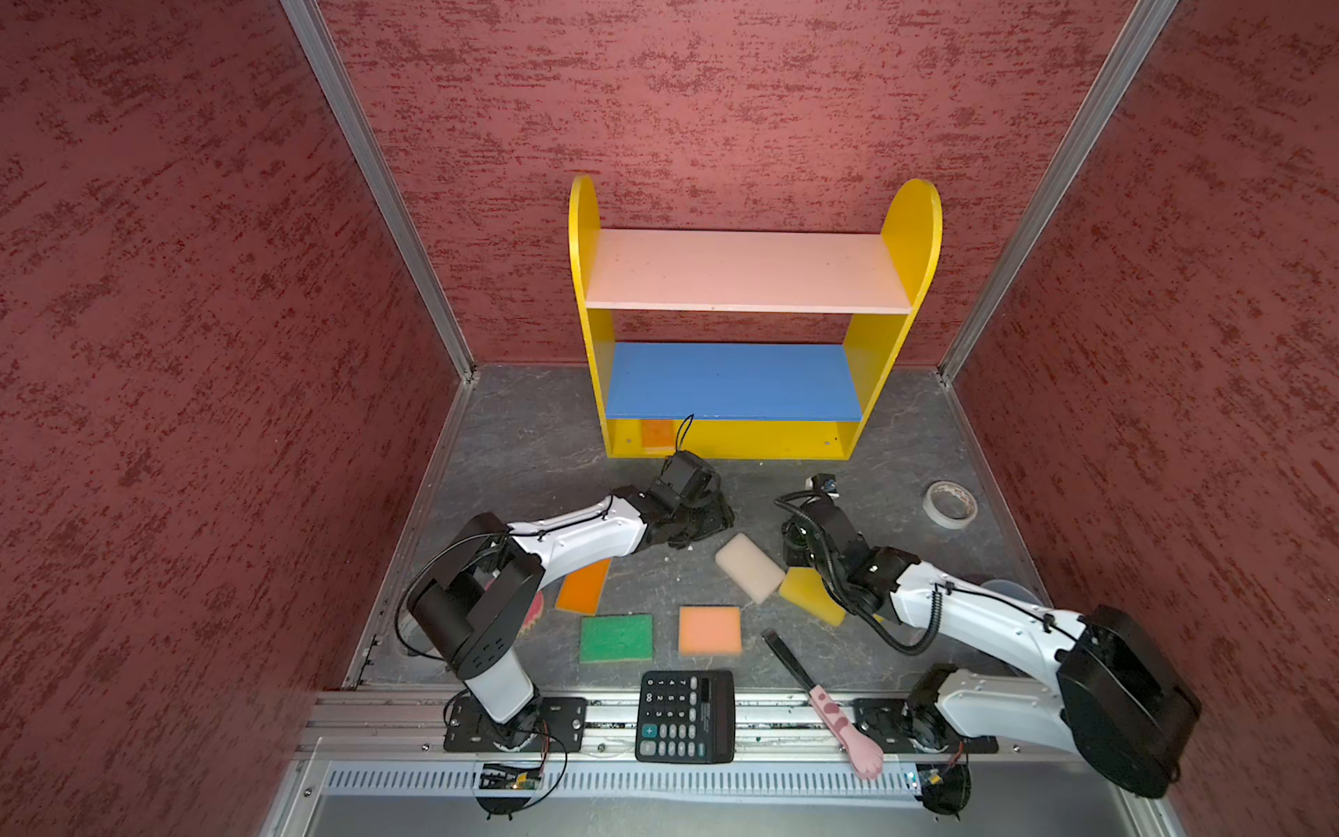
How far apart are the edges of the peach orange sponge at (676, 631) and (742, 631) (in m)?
0.107
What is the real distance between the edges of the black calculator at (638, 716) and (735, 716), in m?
0.143
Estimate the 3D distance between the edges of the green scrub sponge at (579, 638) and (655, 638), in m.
0.123
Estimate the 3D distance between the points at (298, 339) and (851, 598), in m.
0.844
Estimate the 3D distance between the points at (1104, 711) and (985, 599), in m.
0.123
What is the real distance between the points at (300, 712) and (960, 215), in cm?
138.6
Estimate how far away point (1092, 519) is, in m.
0.839
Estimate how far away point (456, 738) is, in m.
0.735
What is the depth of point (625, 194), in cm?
92.9
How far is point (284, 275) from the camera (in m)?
0.707
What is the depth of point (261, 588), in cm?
66.8
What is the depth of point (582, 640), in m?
0.816
